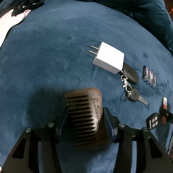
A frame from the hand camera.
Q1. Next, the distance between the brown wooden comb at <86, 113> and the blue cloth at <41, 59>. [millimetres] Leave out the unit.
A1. 108

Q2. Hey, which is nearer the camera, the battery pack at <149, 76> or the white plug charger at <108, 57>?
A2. white plug charger

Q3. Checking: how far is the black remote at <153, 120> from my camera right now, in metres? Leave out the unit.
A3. 0.122

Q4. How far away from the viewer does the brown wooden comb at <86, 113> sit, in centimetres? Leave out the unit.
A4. 10.2

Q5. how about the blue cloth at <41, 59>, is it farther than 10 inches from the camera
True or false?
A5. False.

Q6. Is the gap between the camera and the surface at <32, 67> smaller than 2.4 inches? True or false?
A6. False.

